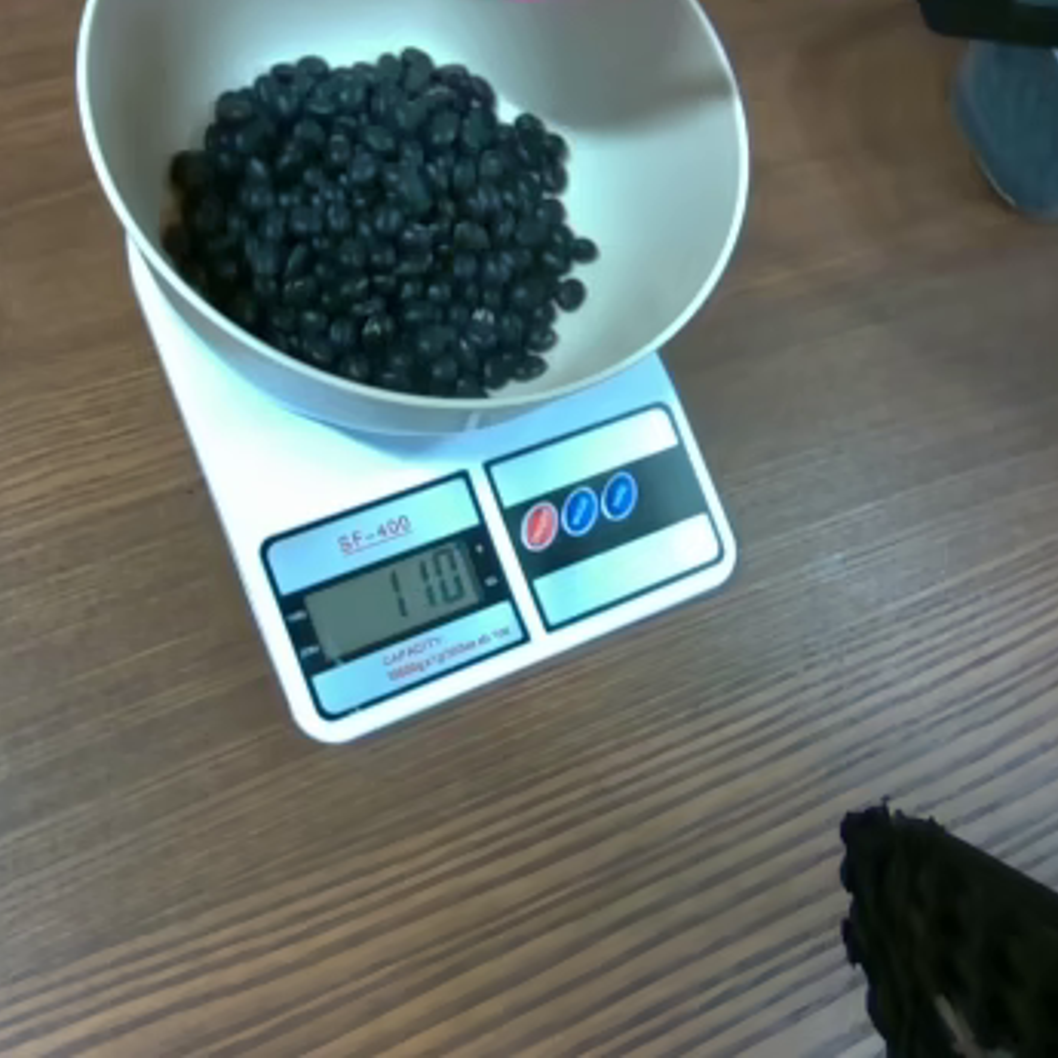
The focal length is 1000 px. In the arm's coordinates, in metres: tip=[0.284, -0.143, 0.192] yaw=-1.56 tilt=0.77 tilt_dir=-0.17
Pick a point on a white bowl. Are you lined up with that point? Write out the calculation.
White bowl: at (670, 167)
Where the gripper would land if it went straight down: (284, 830)
Gap right in the picture ≈ 0.097 m
Gap up in the picture ≈ 0.182 m
Picture right, in the arm's axes = (cos(yaw), sin(yaw)) = (cos(-1.56), sin(-1.56)) = (0.011, -1.000)
Picture up, in the arm's axes = (-sin(yaw), cos(yaw)) = (1.000, 0.011)
Move = gap right × picture right + gap up × picture up = 0.097 × (0.011, -1.000) + 0.182 × (1.000, 0.011) = (0.183, -0.095) m
Goal = tip + move = (0.284, -0.143) + (0.183, -0.095) = (0.467, -0.238) m
Length of the move = √(0.183² + (-0.095)²) = 0.206 m
Lined up (within 0.02 m)? 0.206 ≥ 0.02, so no
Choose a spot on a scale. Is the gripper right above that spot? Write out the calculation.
Scale: at (633, 553)
Where the gripper would land if it went straight down: (284, 830)
Gap right in the picture ≈ 0.104 m
Gap up in the picture ≈ 0.084 m
Picture right, in the arm's axes = (cos(yaw), sin(yaw)) = (cos(-1.56), sin(-1.56)) = (0.011, -1.000)
Picture up, in the arm's axes = (-sin(yaw), cos(yaw)) = (1.000, 0.011)
Move = gap right × picture right + gap up × picture up = 0.104 × (0.011, -1.000) + 0.084 × (1.000, 0.011) = (0.085, -0.103) m
Goal = tip + move = (0.284, -0.143) + (0.085, -0.103) = (0.369, -0.246) m
Length of the move = √(0.085² + (-0.103)²) = 0.134 m
Lined up (within 0.02 m)? 0.134 ≥ 0.02, so no
